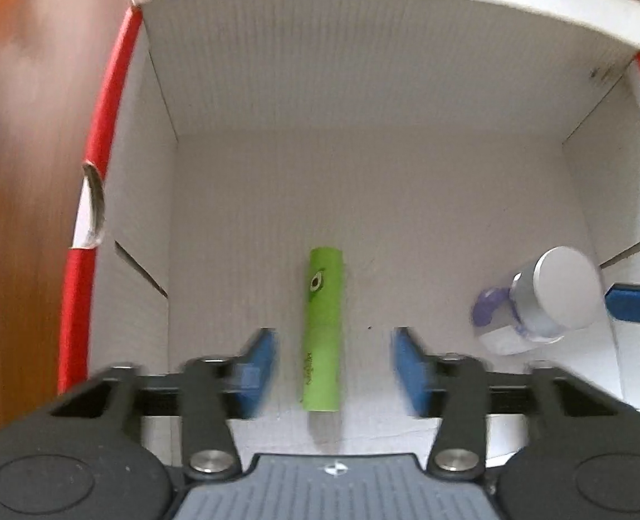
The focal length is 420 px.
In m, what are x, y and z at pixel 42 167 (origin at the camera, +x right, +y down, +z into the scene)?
(-0.830, -0.262, 1.022)

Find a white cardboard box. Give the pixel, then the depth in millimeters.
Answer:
(367, 90), 214 millimeters

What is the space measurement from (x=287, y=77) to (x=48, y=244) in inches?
40.75

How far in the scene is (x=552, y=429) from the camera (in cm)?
6.6

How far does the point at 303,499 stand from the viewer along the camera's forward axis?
52 millimetres

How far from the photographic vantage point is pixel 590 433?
0.198 feet

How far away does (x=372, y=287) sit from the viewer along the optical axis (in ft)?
0.715

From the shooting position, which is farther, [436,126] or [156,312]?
[436,126]

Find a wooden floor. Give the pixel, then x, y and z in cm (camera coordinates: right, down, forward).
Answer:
(4, 90), at (-115.8, -59.3, 110.3)

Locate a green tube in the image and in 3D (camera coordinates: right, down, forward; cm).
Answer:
(322, 330), at (0.1, 3.3, 19.4)

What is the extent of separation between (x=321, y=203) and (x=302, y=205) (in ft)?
0.036

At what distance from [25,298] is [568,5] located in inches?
49.41

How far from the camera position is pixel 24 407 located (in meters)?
0.816

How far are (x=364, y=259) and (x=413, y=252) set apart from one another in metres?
0.028

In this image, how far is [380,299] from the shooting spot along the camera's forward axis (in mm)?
216

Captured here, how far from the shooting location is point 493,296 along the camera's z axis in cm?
19.8

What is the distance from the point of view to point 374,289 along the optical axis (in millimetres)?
217

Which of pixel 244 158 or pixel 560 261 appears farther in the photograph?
pixel 244 158

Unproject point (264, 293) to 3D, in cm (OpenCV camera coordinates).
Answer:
(-2.8, 1.7, 21.3)

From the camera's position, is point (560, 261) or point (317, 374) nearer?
point (560, 261)
